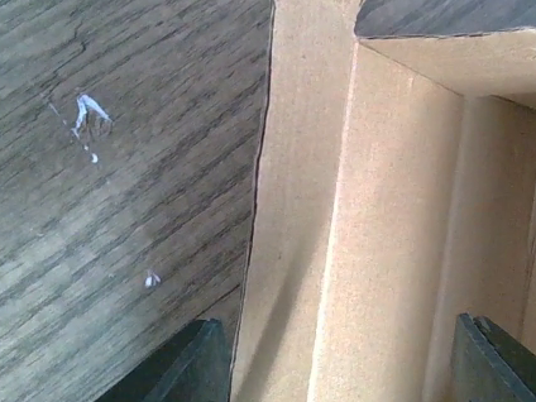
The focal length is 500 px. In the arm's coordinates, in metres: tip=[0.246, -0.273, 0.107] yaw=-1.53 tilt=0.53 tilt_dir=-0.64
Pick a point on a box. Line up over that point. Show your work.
Box: at (443, 177)
Going straight down, the gripper lands at: (250, 251)
Gap right in the image ≈ 0.084 m
Gap up in the image ≈ 0.026 m
Image right, in the arm's axes = (cos(yaw), sin(yaw)) = (cos(-1.53), sin(-1.53)) = (0.041, -0.999)
Image up, in the arm's axes = (-sin(yaw), cos(yaw)) = (0.999, 0.041)
Move = gap right × image right + gap up × image up = 0.084 × (0.041, -0.999) + 0.026 × (0.999, 0.041) = (0.029, -0.083) m
New position = tip + move = (0.246, -0.273) + (0.029, -0.083) = (0.275, -0.356) m
Distance to move = √(0.029² + (-0.083)²) = 0.088 m
Lined up already (within 0.02 m)? 0.088 ≥ 0.02, so no
